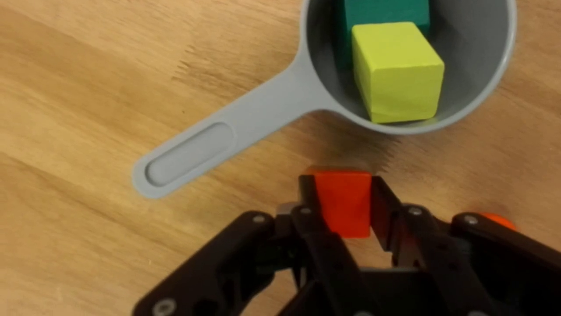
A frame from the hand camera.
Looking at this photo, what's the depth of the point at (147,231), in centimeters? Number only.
18.9
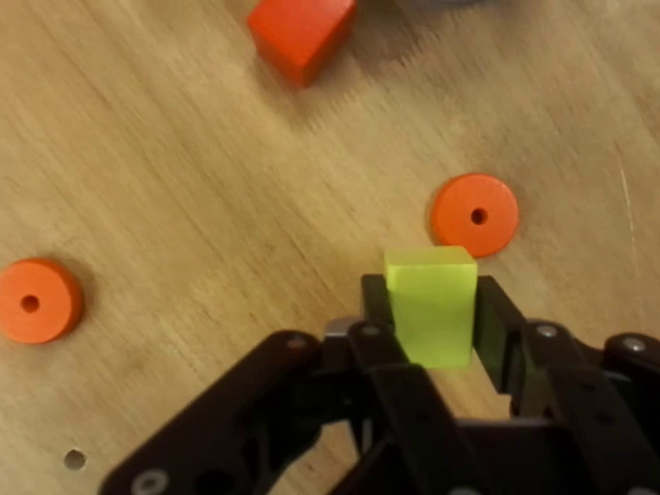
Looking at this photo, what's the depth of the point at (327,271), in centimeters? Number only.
22.8
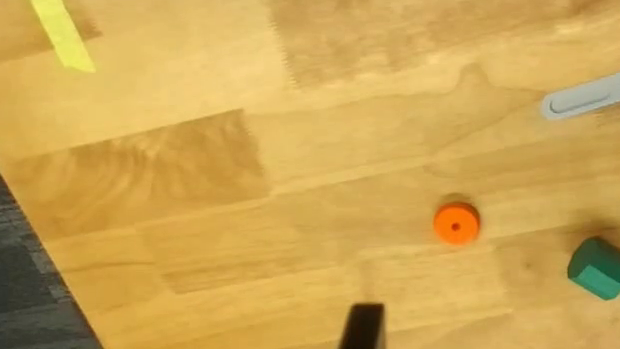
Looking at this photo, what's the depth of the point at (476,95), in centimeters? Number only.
54.3
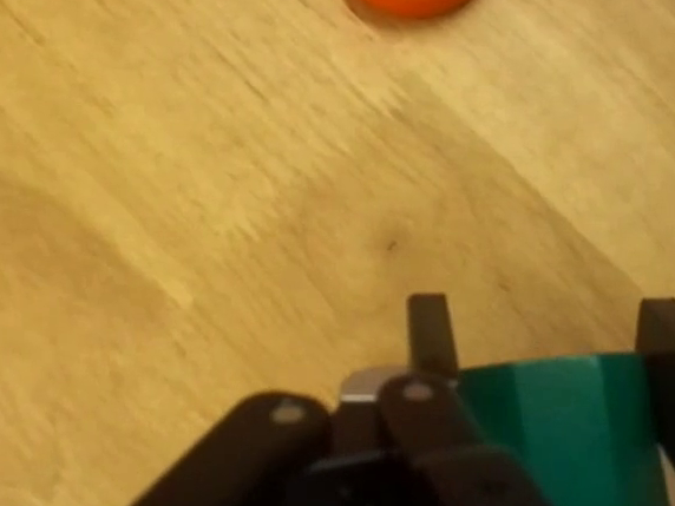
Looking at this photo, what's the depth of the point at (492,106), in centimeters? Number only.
19.8
